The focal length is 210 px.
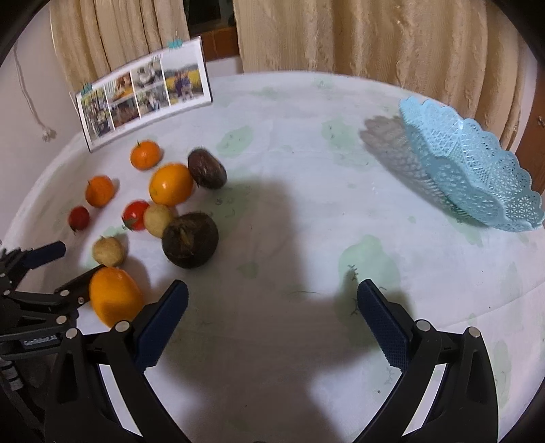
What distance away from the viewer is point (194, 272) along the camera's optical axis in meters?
0.13

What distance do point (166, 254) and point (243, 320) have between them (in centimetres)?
6.5

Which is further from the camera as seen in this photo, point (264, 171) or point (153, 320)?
point (264, 171)

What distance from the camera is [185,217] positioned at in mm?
132

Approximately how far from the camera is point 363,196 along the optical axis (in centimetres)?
16.1

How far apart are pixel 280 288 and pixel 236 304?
2.8cm

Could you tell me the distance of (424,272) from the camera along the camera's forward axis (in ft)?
0.37

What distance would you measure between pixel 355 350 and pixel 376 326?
0.03m

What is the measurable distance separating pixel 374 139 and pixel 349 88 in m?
0.22

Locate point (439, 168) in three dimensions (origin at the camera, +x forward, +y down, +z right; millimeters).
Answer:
(120, -43, 132)

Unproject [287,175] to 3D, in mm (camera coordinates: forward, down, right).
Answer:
(183, -43, 15)

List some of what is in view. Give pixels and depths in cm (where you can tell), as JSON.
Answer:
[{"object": "light blue lace-patterned basket", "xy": [477, 170]}, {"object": "curtains", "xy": [375, 37]}, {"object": "bench", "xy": [307, 222], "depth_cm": 14.9}]

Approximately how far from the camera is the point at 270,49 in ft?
1.62

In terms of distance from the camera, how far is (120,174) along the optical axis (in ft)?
0.73

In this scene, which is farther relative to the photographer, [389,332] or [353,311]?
[353,311]

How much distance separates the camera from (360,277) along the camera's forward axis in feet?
0.39

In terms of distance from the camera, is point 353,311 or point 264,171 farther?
point 264,171

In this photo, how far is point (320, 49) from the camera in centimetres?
49.6
